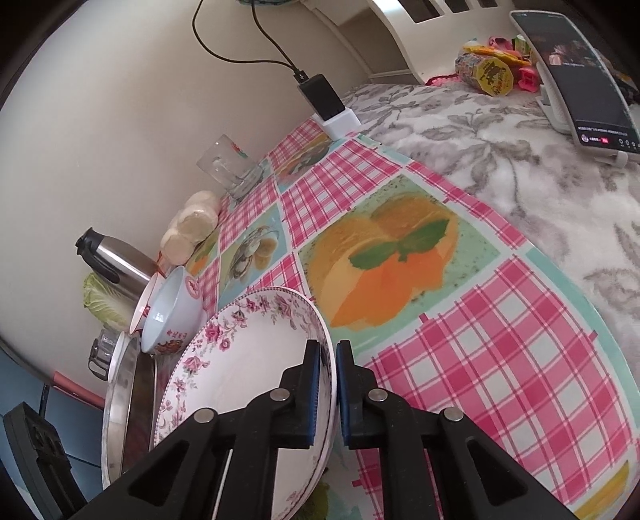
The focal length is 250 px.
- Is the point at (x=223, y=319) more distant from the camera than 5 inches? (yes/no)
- Yes
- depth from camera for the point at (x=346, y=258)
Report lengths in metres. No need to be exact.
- About 0.18 metres
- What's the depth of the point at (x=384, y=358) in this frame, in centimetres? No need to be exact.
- About 12 centimetres
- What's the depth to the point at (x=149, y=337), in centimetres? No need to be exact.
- About 25 centimetres
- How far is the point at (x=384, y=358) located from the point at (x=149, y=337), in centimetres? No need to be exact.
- About 28 centimetres
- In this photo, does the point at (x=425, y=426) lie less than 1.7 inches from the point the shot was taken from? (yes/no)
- No
